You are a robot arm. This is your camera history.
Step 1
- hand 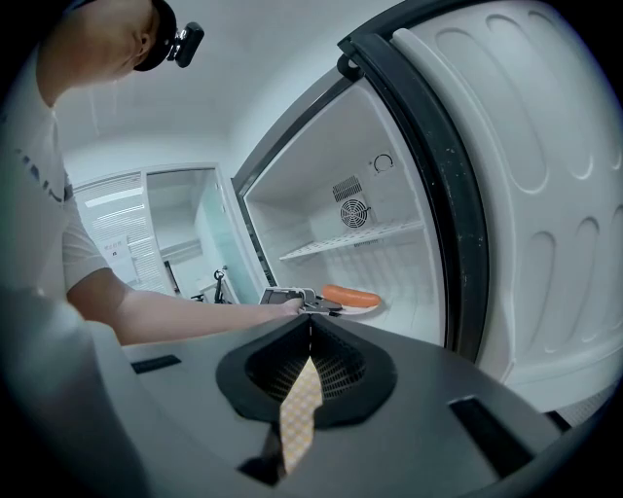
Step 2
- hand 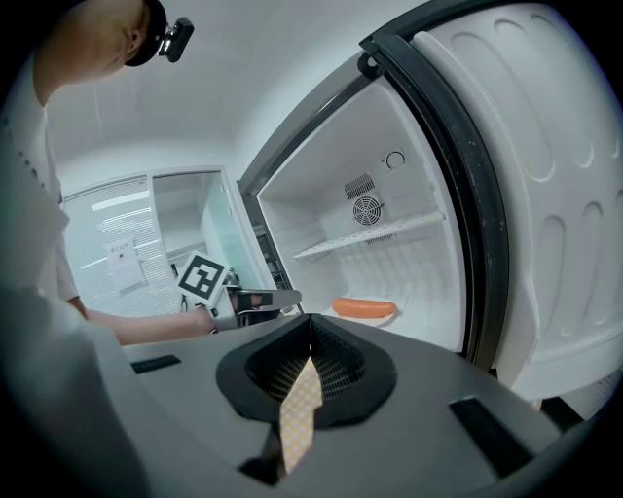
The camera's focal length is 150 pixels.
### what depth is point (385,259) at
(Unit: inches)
15.8

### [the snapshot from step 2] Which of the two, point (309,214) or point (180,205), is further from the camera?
point (180,205)

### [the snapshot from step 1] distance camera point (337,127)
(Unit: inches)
7.5

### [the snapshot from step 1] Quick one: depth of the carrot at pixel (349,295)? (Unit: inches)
14.2

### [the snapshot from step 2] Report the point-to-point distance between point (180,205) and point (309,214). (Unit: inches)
88.0

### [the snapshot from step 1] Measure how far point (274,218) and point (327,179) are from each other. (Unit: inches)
7.4

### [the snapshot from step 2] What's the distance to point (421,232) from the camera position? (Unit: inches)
12.4

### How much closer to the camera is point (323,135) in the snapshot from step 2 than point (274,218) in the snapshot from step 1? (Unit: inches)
8.1

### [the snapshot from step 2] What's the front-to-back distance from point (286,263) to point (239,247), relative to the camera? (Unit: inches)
54.9

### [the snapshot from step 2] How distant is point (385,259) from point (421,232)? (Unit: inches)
5.0

